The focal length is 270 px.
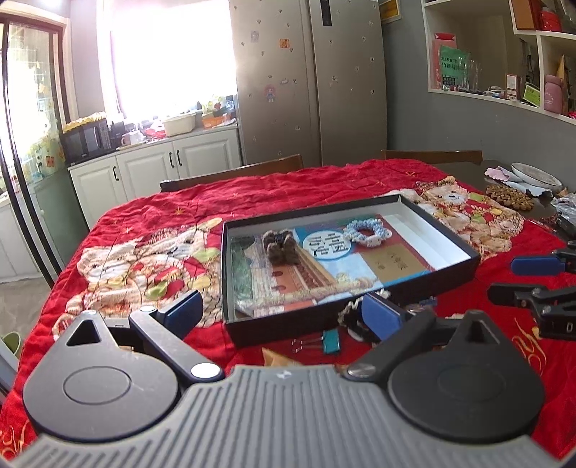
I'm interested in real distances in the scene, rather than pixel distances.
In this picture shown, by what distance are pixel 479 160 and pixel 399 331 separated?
1119 mm

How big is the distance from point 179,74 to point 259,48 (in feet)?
3.33

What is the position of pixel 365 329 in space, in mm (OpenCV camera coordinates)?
(81, 101, 248)

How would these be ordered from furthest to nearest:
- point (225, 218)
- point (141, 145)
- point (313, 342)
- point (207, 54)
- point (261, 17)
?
point (207, 54), point (141, 145), point (261, 17), point (225, 218), point (313, 342)

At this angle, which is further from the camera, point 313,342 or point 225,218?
point 225,218

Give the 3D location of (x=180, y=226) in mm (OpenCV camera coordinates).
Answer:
(-205, -4, 500)

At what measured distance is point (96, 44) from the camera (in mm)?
1389

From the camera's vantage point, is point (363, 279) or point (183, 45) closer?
point (363, 279)

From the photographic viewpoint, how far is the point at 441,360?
57 mm

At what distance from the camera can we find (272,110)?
136.2 cm

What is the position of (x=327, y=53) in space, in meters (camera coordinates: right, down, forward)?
(0.237, -0.984, 1.261)

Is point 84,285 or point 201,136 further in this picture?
point 201,136

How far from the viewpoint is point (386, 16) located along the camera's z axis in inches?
48.01

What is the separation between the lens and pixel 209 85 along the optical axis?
1.90 m

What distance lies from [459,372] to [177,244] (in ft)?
1.47

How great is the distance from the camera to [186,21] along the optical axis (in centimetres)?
158.9

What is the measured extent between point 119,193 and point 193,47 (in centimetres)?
130.5

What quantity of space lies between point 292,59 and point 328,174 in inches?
38.14

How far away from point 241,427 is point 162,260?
40.9 centimetres

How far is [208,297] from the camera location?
322 millimetres

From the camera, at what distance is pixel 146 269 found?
15.02 inches

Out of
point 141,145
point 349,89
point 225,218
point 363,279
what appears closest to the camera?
point 363,279

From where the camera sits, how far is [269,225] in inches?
16.98
